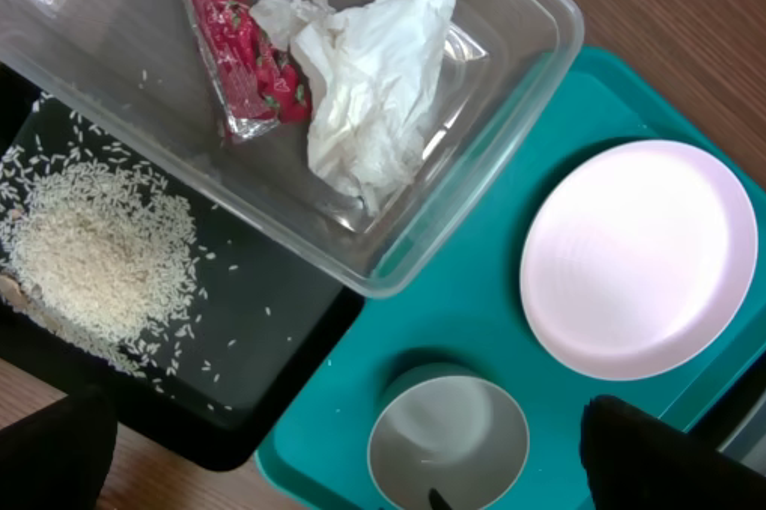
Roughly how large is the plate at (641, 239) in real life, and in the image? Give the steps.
True size ~ 18.9 cm
Opposite edges: (548, 350), (729, 170)
Size in pixels = sqrt((729 - 548)**2 + (350 - 170)**2) = 255 px
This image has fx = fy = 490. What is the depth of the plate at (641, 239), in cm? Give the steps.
Depth = focal length * true size / size in pixels = 490 * 18.9 / 255 = 36.3 cm
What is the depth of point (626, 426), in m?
0.081
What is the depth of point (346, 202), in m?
0.353
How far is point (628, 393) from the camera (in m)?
0.414
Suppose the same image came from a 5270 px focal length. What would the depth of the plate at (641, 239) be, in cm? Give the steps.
Depth = focal length * true size / size in pixels = 5270 * 18.9 / 255 = 390.6 cm
